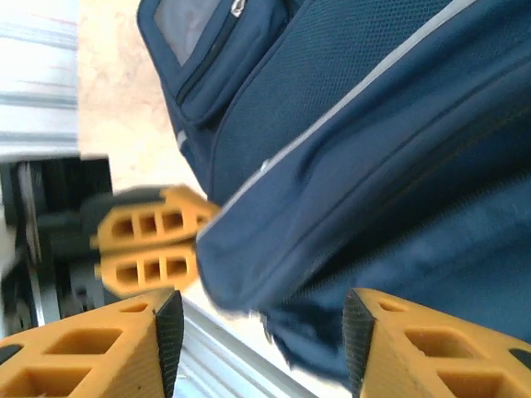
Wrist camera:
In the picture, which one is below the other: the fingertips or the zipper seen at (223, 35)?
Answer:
The fingertips.
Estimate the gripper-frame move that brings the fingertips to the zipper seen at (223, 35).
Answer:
Left by 3.1 cm, up by 5.2 cm, forward by 20.2 cm.
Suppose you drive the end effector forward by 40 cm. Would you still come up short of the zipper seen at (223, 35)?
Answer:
Nope.
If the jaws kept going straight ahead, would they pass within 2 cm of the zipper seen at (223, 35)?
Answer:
Nope.
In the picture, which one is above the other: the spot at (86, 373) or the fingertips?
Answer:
The fingertips.
